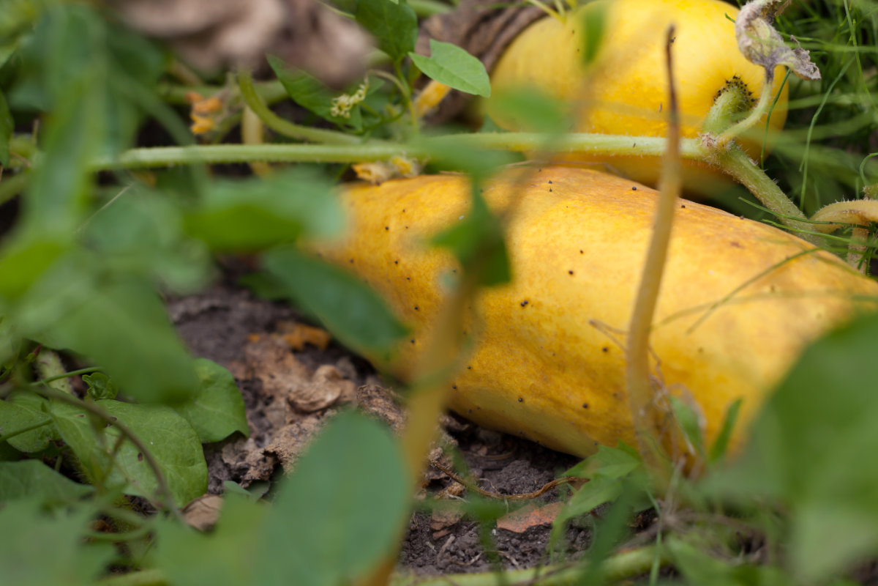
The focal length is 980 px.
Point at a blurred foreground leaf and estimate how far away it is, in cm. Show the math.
Location: (265, 212)
Endpoints: (184, 223), (337, 203)
Apparent size = √((337 - 184)² + (223 - 203)²) = 154 px
True size ≈ 5.9 cm
Distance from the camera = focal length · true size / apparent size = 980 · 5.9 / 154 = 37.5 cm
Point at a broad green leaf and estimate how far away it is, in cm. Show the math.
Location: (111, 329)
Endpoints: (39, 282), (196, 386)
Apparent size = √((196 - 39)² + (386 - 282)²) = 188 px
True size ≈ 7.7 cm
Distance from the camera = focal length · true size / apparent size = 980 · 7.7 / 188 = 40.1 cm
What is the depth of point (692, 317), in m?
0.57
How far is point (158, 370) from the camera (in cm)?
40.5
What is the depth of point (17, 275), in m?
0.39
